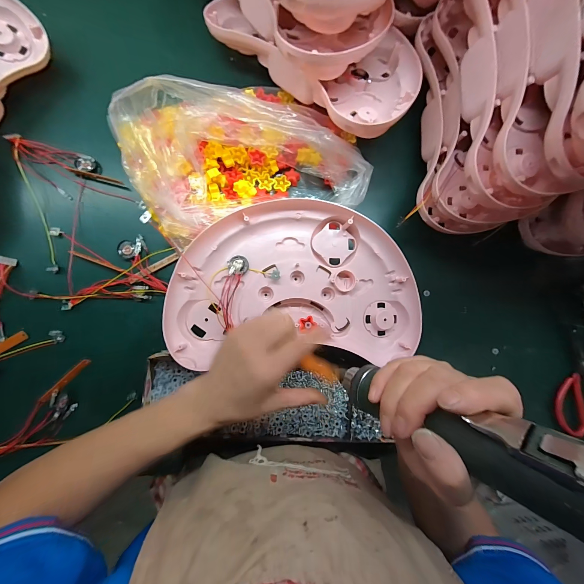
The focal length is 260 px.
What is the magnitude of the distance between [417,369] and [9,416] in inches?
20.90

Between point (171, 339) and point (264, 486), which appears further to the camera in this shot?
point (171, 339)

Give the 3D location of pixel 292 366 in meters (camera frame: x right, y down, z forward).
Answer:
(0.001, 0.071, 0.244)

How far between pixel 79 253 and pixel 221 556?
15.89 inches

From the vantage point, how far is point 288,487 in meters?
0.231

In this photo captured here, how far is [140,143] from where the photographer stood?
30.3 cm

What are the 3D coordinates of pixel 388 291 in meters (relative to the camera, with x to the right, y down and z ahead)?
(0.144, 0.000, 0.385)

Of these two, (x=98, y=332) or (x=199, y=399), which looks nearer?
(x=199, y=399)

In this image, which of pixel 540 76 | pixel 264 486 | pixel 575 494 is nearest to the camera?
pixel 575 494

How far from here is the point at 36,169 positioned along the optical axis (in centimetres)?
37.6

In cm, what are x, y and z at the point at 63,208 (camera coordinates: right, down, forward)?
(-33.9, -12.4, 38.2)

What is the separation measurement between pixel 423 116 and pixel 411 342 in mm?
365

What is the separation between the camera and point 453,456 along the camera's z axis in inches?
6.05

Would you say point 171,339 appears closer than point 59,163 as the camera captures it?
Yes

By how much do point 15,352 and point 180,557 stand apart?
381 millimetres

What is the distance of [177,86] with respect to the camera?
287 mm

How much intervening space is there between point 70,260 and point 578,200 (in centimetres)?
71.8

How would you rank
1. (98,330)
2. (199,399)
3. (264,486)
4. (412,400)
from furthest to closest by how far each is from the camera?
(98,330), (199,399), (264,486), (412,400)

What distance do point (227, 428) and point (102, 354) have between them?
216 mm

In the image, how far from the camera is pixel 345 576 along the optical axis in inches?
6.70

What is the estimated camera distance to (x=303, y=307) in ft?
1.303

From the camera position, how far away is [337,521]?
7.96 inches

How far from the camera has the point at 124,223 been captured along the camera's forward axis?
0.382 m
